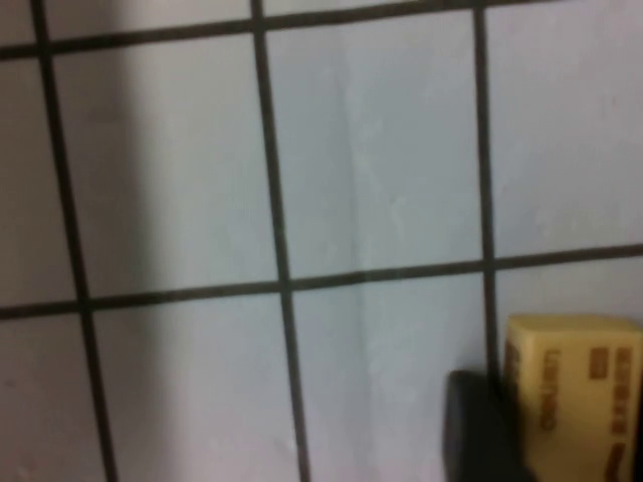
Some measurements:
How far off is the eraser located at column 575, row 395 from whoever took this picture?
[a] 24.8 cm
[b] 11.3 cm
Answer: b
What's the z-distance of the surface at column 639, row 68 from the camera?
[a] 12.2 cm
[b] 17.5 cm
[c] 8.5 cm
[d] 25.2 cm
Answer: a
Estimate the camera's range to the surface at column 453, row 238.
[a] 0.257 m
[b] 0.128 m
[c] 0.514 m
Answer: b
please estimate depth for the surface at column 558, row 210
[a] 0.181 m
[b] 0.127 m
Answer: b
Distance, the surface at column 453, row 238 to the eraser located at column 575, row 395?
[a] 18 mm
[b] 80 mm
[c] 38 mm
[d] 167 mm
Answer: c
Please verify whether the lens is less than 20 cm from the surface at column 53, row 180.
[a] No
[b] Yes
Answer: b
